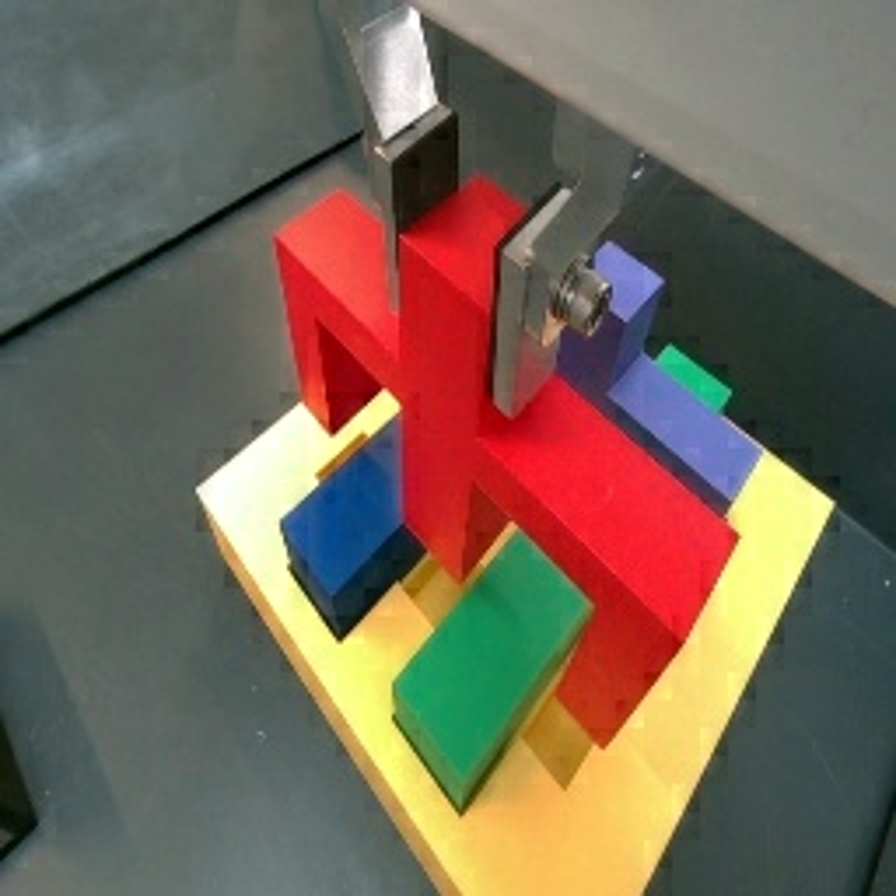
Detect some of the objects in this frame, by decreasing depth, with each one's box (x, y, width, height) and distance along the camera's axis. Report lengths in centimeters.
1. green block: [654, 343, 78, 70], 28.4 cm
2. blue block: [556, 242, 109, 164], 25.1 cm
3. purple block: [609, 354, 154, 157], 23.7 cm
4. blue block: [280, 420, 144, 217], 22.7 cm
5. yellow board: [200, 392, 633, 504], 20.3 cm
6. green block: [392, 532, 200, 280], 20.0 cm

